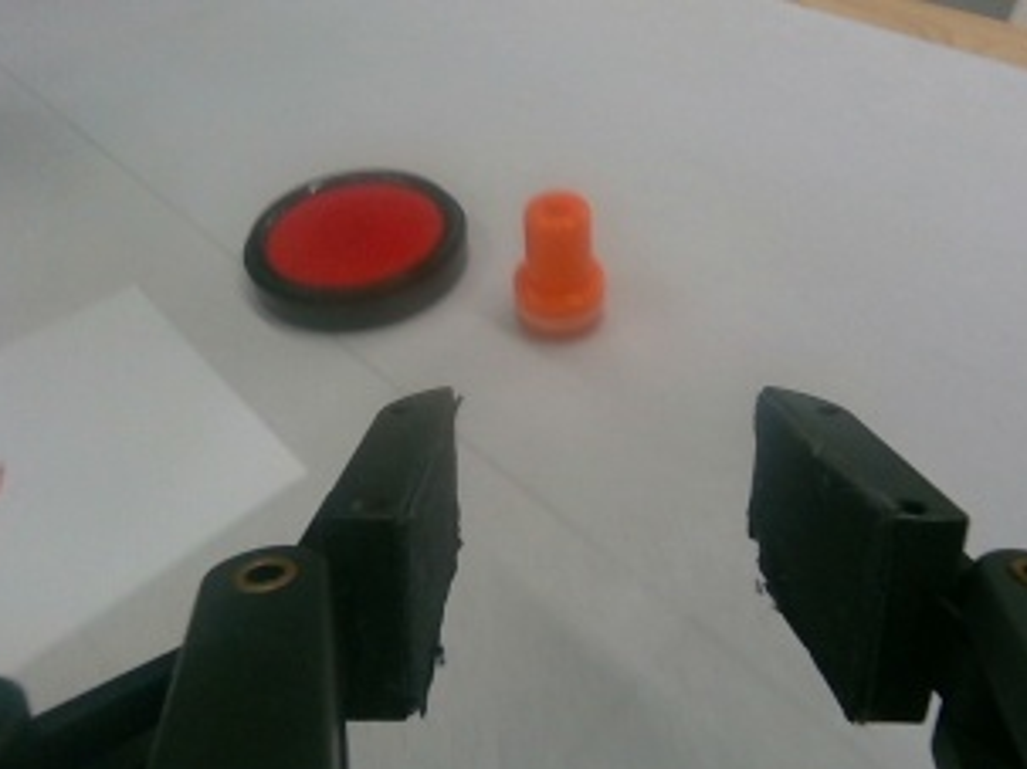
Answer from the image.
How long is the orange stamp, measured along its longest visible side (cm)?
4.0 centimeters
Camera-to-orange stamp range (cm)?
19.9 centimeters
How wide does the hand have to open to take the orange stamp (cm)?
2.3 centimeters
